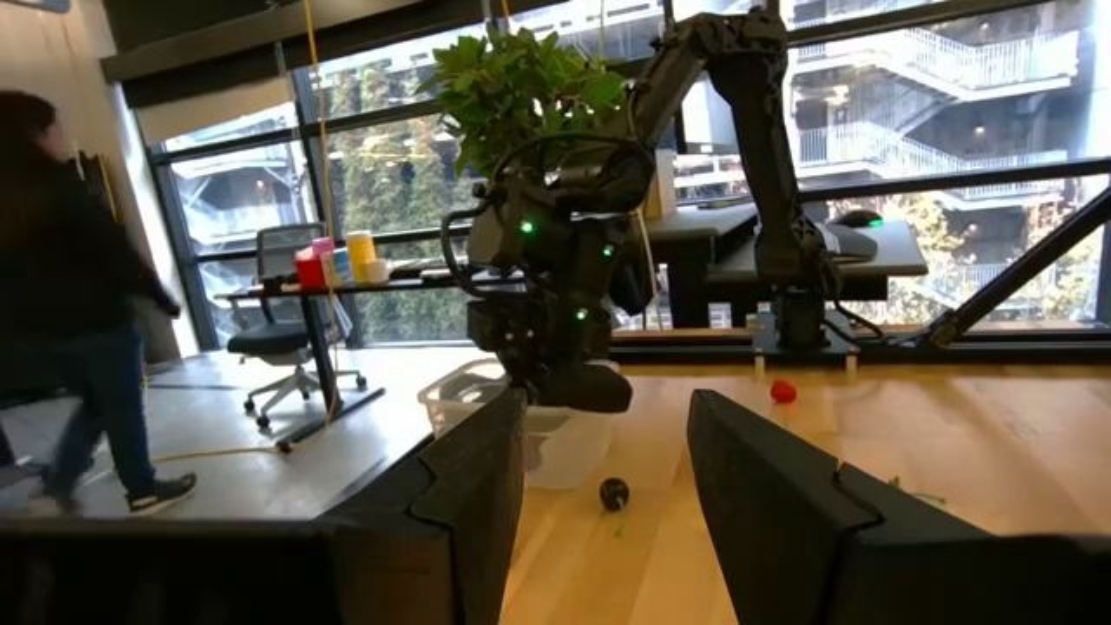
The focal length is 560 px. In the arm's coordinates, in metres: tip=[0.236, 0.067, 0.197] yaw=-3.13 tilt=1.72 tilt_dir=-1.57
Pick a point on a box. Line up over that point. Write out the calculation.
Box: pixel (568, 434)
Where the gripper would land: below the picture
Gap right in the picture ~ -0.023 m
Gap up in the picture ~ 0.366 m
Picture right, in the arm's axes = (cos(yaw), sin(yaw)) = (cos(-3.13), sin(-3.13)) = (-1.000, -0.012)
Picture up, in the arm's axes = (-sin(yaw), cos(yaw)) = (0.012, -1.000)
Move = gap right * picture right + gap up * picture up = -0.023 * (-1.000, -0.012) + 0.366 * (0.012, -1.000) = (0.027, -0.366) m
Target = tip + move = (0.236, 0.067) + (0.027, -0.366) = (0.263, -0.299) m
Distance to move = sqrt(0.027**2 + (-0.366)**2) = 0.367 m
Lined up before the move (within 0.02 m)? 0.367 >= 0.02, so no
